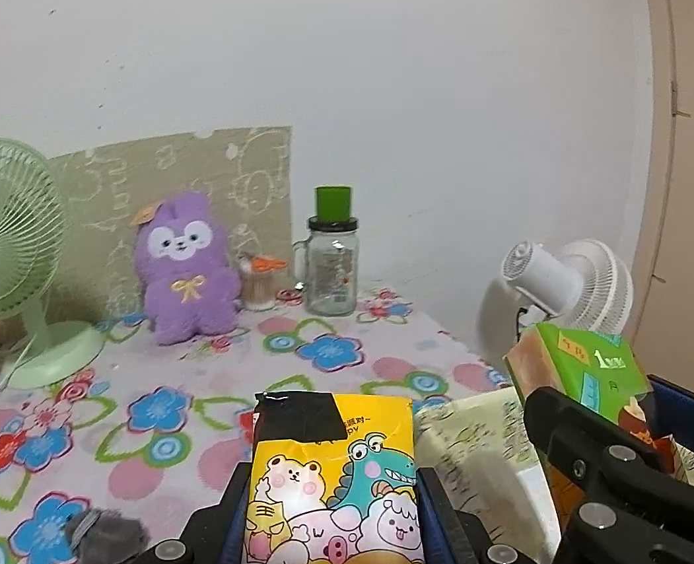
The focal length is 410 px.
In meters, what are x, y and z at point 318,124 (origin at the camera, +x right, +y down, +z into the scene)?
(-0.044, -0.267, 0.647)

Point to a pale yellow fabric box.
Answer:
[474,444]

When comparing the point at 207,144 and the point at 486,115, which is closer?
the point at 207,144

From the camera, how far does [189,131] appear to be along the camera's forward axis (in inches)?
22.56

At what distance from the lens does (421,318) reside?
23.92 inches

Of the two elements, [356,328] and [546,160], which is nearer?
[356,328]

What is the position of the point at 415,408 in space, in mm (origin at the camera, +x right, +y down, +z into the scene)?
(71, 127, 396)

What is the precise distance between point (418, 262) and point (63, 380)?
0.654m

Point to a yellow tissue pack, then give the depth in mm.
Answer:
[335,529], 85 mm

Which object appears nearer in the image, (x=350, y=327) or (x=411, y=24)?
(x=350, y=327)

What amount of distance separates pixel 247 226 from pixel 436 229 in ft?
1.193

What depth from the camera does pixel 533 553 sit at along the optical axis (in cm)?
14.6

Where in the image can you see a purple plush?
[187,272]

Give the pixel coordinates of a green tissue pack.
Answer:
(586, 371)

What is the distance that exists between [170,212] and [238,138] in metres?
0.157

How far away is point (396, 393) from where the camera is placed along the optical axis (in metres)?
0.421

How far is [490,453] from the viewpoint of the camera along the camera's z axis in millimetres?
203

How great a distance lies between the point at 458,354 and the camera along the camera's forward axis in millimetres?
503

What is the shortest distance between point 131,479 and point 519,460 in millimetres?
329

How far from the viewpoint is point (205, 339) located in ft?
1.740

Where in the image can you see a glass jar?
[330,265]

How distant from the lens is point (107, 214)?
558mm

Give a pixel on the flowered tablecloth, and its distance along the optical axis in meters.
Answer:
[170,437], 0.340 meters
